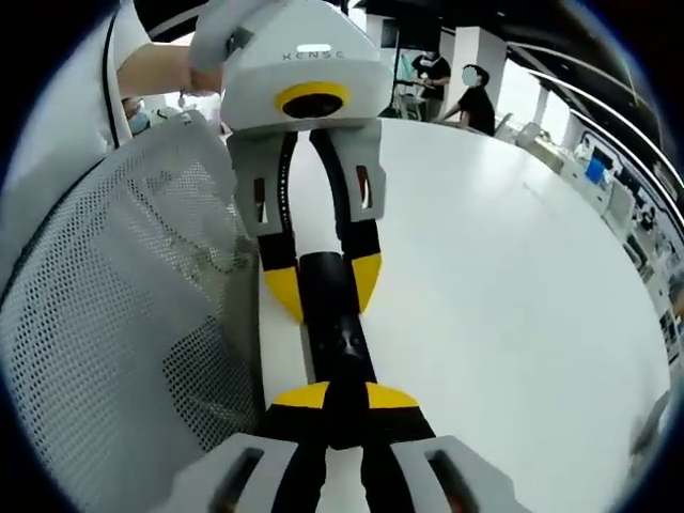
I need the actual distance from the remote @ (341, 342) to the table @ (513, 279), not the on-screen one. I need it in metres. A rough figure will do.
0.20 metres
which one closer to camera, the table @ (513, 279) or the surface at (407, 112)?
The table @ (513, 279)
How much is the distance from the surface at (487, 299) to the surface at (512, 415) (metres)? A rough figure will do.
0.11 metres
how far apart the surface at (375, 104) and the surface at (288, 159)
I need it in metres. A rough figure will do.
0.06 metres
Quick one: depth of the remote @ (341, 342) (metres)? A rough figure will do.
0.14 metres
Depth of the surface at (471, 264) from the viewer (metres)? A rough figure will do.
0.21 metres
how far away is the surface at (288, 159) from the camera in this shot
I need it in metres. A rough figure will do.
0.12 metres
